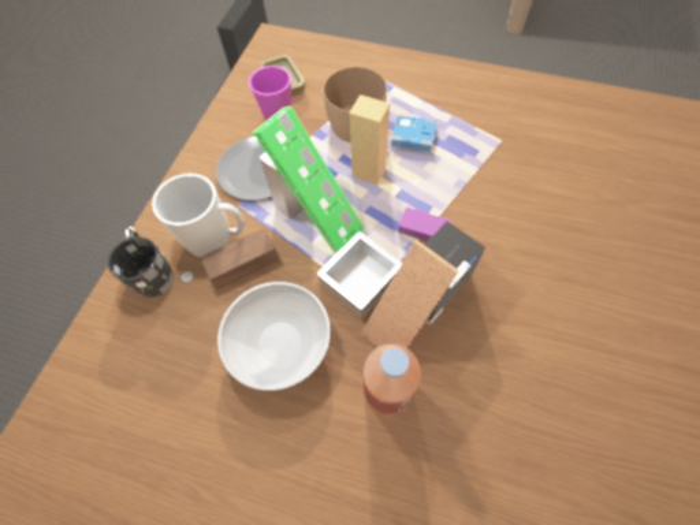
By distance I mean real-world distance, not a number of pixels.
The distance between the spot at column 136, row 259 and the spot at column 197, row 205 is 13 cm.
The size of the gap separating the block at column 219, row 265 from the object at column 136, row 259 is 5 cm.
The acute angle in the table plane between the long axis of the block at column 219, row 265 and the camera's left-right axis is 28°.
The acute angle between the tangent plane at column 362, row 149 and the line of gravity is 0°.
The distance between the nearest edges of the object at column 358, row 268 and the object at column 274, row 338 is 3 cm.
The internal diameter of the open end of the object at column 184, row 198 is 8 cm.
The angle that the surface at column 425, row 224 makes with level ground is 1°.
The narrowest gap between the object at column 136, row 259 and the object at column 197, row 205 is 3 cm.
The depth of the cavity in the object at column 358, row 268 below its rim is 4 cm.
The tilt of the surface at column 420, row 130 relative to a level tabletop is 1°.
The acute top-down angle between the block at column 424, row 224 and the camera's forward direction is 65°.
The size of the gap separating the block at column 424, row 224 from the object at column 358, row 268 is 6 cm.
